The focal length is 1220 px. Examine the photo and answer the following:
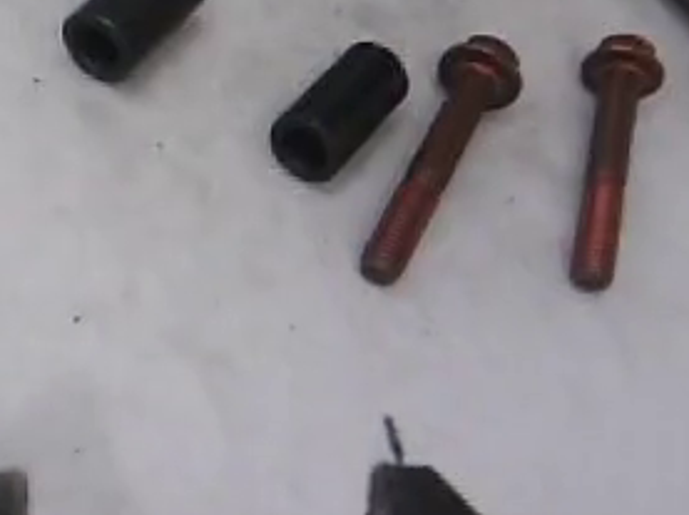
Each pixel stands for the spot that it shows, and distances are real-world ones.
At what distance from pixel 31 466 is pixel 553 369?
0.116 m

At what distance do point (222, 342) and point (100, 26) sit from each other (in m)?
0.067

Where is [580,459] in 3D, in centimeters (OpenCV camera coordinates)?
(4.7, 4.1, 25.9)

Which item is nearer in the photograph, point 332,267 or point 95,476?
point 95,476

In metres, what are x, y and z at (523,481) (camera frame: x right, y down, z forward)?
(0.035, 0.044, 0.250)

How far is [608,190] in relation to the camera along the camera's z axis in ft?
0.960

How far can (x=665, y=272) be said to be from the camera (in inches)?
11.67

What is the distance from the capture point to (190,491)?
0.216m

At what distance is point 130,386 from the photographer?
0.220 meters

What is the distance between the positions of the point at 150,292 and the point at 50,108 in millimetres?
43

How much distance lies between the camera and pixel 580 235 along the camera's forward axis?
287mm

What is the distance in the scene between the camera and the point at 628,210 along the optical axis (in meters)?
0.301

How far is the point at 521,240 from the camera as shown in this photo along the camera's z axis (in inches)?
11.06

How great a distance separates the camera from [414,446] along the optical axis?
242 millimetres

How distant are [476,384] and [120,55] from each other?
99mm

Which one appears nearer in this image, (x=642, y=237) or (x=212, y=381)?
(x=212, y=381)

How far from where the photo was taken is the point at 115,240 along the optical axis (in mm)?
232

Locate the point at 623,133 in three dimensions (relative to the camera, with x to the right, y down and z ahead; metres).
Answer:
(0.065, -0.030, 0.303)

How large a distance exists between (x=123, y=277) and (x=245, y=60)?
6.5cm

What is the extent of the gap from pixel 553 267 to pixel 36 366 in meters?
0.123
